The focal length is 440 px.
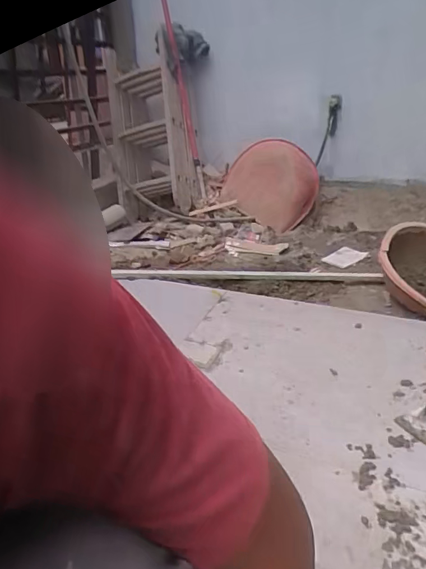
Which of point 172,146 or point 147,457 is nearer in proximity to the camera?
point 147,457

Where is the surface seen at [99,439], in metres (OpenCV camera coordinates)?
(-0.044, 0.060, 0.171)

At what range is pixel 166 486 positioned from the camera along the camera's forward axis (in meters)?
0.199

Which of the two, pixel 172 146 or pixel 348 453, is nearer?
pixel 348 453

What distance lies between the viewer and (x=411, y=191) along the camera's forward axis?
6.330ft

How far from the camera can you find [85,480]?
172mm

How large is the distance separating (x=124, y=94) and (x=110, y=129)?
0.174 metres

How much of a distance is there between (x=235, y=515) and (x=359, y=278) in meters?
1.375

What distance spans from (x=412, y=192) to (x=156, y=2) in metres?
1.292

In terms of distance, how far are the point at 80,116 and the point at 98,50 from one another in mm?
255

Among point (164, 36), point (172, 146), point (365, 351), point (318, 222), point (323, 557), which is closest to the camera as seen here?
point (323, 557)

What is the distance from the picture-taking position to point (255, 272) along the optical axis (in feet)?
4.769

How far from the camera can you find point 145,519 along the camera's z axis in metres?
0.200

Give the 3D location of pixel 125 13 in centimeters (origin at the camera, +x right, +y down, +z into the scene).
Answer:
(-34.8, -107.9, 174.8)

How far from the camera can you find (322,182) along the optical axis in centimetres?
205.3

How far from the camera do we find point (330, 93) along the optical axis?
1684mm

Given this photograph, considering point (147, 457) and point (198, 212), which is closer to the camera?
point (147, 457)

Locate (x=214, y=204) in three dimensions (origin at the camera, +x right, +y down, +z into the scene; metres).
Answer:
(0.008, -0.330, 1.813)

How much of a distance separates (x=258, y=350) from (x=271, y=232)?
85.0 centimetres

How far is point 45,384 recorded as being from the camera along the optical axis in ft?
0.488

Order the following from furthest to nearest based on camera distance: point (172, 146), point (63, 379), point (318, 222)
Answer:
point (318, 222) → point (172, 146) → point (63, 379)

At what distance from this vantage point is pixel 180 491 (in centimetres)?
20.3

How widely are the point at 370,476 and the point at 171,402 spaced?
656 millimetres
